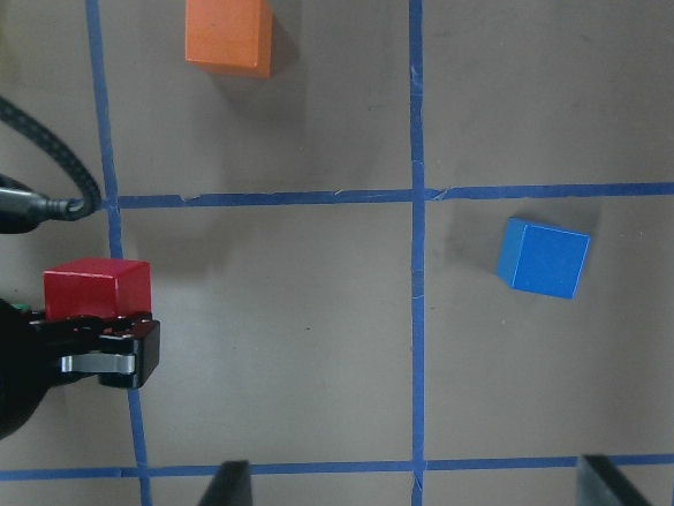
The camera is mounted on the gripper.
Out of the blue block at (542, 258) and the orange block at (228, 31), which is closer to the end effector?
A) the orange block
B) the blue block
B
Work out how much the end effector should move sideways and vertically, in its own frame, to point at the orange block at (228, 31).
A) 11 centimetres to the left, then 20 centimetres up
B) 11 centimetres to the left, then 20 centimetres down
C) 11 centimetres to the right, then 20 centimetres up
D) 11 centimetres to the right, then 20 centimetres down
A
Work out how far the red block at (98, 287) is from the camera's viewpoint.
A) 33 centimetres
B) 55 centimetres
A
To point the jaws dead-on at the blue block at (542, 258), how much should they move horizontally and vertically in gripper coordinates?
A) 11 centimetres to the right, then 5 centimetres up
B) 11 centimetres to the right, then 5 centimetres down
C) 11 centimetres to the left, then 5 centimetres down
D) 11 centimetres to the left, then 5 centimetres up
A
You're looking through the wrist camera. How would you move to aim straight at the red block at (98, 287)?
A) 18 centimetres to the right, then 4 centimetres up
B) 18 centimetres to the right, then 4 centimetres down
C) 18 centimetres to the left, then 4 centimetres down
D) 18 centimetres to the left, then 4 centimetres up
D
